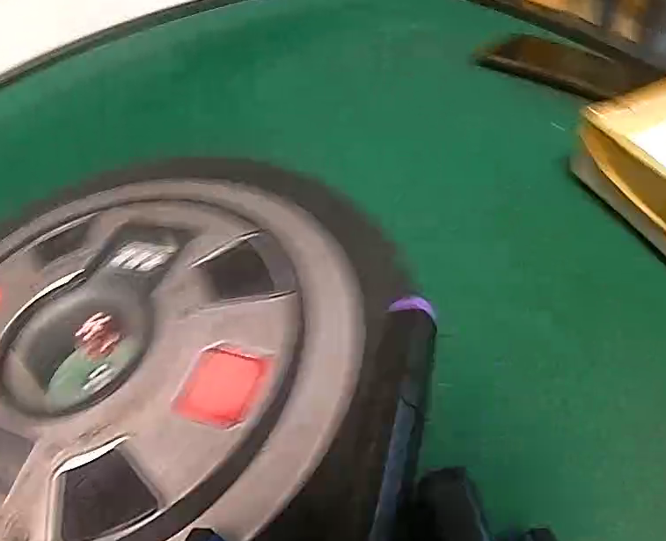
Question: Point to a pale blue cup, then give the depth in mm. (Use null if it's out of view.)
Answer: null

Question: What is the distance between the camera and the round grey panel at 106,382? (Use null if it's out of view.)
Answer: around 156 mm

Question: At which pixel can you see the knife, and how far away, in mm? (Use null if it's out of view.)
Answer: null

Question: What's the range from the camera to the point at 284,163?
Answer: around 246 mm

